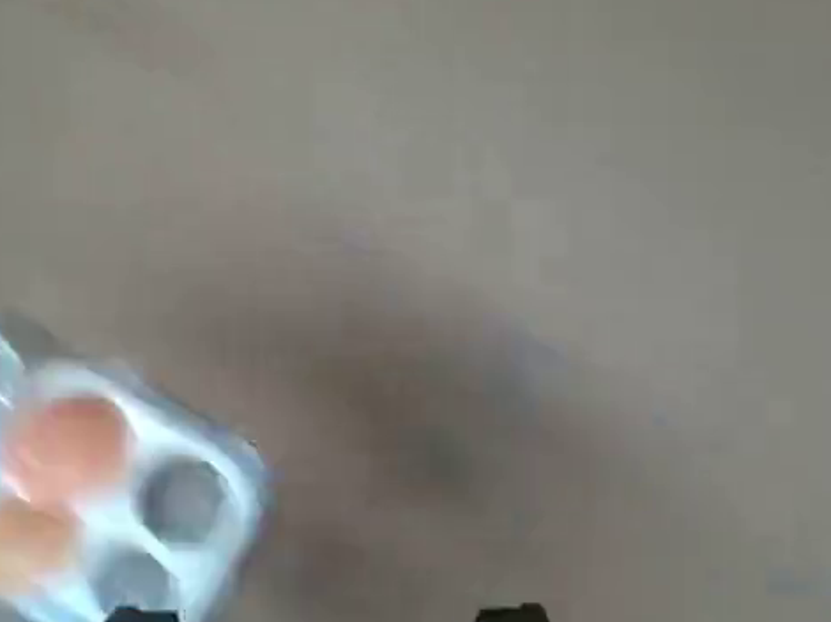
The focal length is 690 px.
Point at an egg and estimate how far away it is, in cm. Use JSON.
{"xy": [69, 442], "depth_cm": 24.3}
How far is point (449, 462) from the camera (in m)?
0.285
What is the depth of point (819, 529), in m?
0.276
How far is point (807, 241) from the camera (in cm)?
25.6
